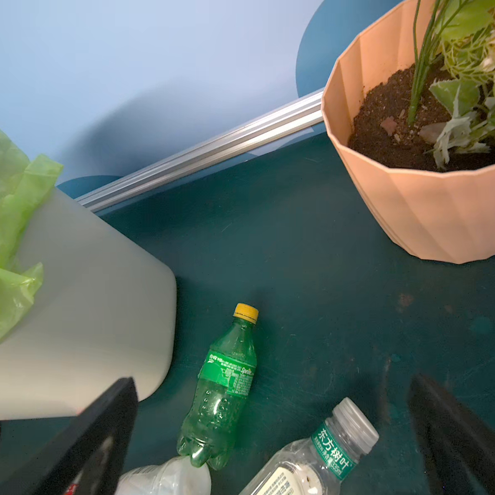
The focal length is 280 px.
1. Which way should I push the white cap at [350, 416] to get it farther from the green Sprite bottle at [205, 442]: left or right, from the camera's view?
right
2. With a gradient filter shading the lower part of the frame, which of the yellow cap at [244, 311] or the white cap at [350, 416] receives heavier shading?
the white cap
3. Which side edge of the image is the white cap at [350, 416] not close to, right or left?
left
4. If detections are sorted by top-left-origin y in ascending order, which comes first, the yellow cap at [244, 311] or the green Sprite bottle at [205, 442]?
the yellow cap
